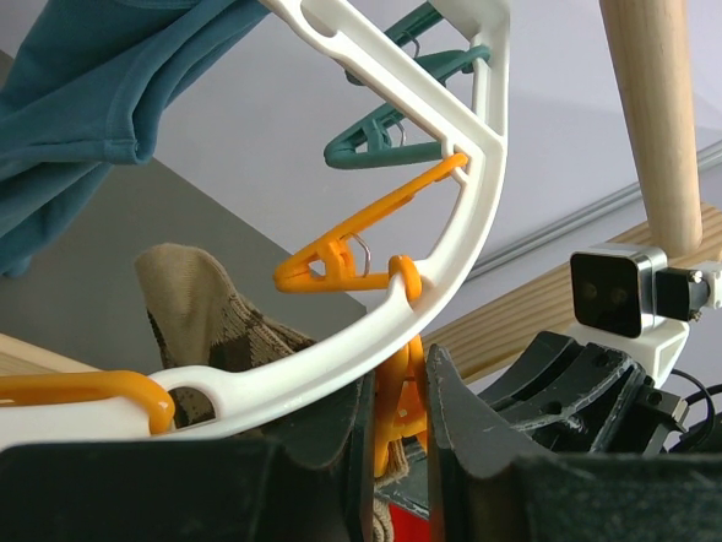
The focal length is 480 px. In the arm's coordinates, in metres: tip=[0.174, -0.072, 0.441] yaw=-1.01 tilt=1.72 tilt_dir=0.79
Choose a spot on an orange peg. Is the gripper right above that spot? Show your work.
Orange peg: pixel (405, 393)
Going straight down, the gripper lands: left of the picture
Error right in the picture ≈ 0.000 m
Error up in the picture ≈ -0.017 m
Picture right, in the arm's axes = (cos(yaw), sin(yaw)) = (cos(-1.01), sin(-1.01)) = (0.532, -0.847)
Picture up, in the arm's axes = (-sin(yaw), cos(yaw)) = (0.847, 0.532)
Move = error right × picture right + error up × picture up = 0.000 × (0.532, -0.847) + (-0.017) × (0.847, 0.532) = (-0.014, -0.009) m
Target = tip + move = (0.174, -0.072) + (-0.014, -0.009) = (0.160, -0.081) m
Length of the move = √((-0.014)² + (-0.009)²) = 0.017 m
Lined up (within 0.02 m)? 0.017 < 0.02, so yes
